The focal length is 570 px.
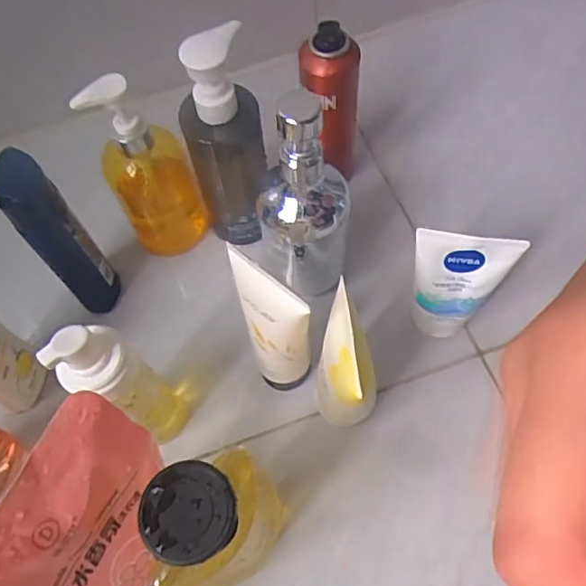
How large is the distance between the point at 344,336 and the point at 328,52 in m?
0.227

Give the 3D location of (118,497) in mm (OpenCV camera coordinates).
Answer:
(-97, 113, 315)

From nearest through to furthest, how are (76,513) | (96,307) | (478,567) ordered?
(76,513) < (478,567) < (96,307)

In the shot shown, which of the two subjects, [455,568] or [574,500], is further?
[455,568]

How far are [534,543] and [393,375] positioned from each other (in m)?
0.385

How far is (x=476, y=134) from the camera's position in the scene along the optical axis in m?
0.590

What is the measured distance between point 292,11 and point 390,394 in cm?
41.6

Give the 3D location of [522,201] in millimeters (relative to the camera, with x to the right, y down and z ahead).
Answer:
(227, -91, 564)

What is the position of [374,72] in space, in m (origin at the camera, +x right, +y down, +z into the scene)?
(0.093, -0.249, 0.645)

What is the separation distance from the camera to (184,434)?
0.470 metres

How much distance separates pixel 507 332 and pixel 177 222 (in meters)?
0.310

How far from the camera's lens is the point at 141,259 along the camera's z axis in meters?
0.549

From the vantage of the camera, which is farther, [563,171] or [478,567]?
[563,171]

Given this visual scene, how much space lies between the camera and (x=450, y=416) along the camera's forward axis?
469 mm

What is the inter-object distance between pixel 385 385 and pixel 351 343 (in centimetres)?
16.0

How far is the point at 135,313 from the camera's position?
53.2cm

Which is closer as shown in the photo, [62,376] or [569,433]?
[569,433]

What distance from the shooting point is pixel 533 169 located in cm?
57.6

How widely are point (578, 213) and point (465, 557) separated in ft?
1.126

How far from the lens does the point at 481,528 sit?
1.404 ft

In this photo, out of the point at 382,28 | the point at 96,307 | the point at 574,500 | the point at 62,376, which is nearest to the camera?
the point at 574,500

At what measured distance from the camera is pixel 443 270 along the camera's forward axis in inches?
16.74

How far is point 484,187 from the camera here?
1.846ft
